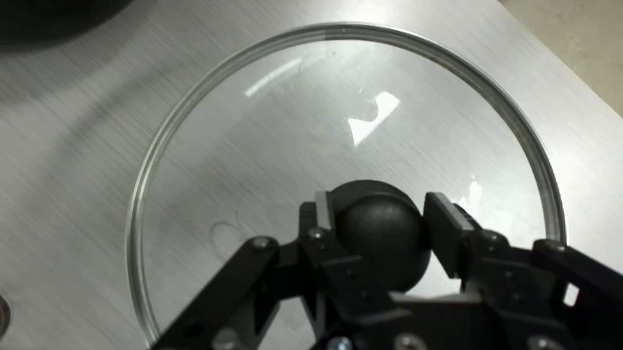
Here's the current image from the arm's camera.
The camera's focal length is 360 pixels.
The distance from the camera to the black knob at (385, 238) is 15.7 cm.
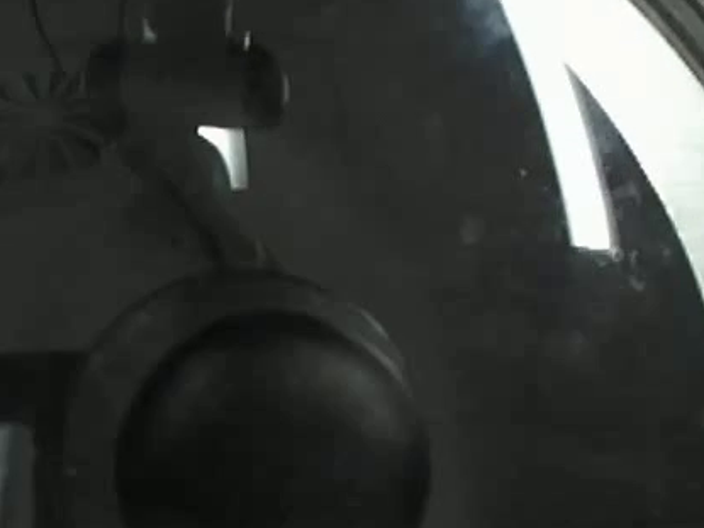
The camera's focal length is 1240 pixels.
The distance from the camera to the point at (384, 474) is 19.7 cm.
